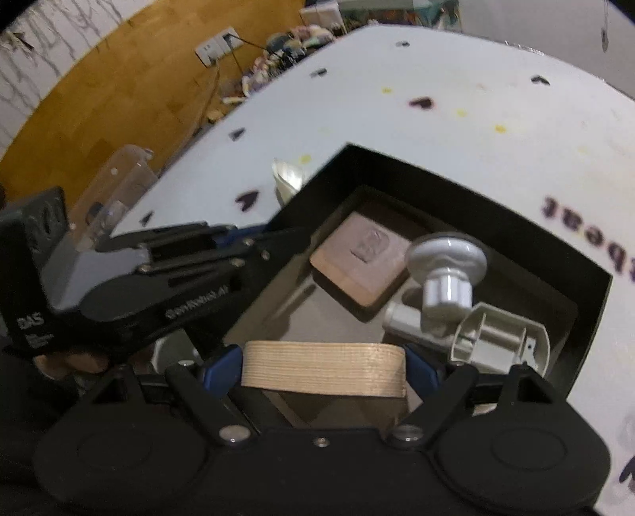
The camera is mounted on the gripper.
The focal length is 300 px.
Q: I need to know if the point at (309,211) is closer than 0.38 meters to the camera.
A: Yes
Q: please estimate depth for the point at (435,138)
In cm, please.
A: 26.8 centimeters
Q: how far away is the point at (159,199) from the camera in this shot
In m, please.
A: 0.392 meters
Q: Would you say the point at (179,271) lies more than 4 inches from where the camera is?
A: Yes
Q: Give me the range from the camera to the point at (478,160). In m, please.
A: 0.240 meters
